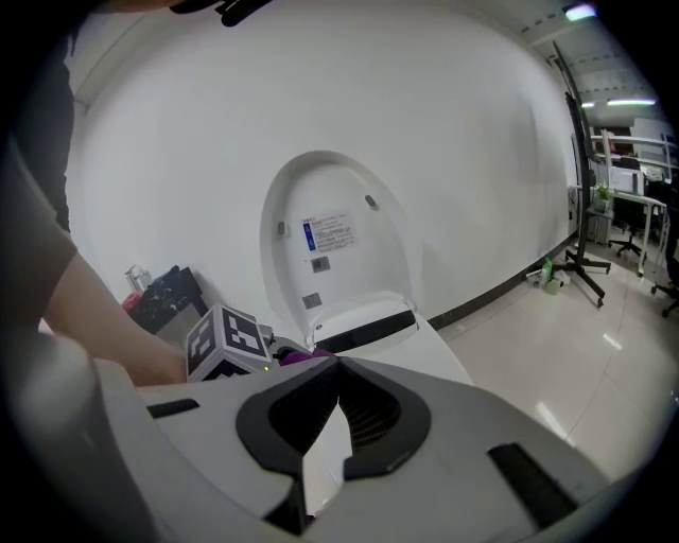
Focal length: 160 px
How far off is the spot at pixel (202, 217) from the lid @ (331, 243)? A rough figure will do. Answer: 23 inches
How far into the scene is the lid @ (331, 243), counting from the camera? A rough figure will do. Answer: 18 inches
Between the spot at pixel (254, 365) and the spot at pixel (323, 309), how far is it? A rough figure will do. Answer: 14 inches
So how far away from us is the spot at pixel (417, 178) in this picture? A rough figure will do. Answer: 24 inches
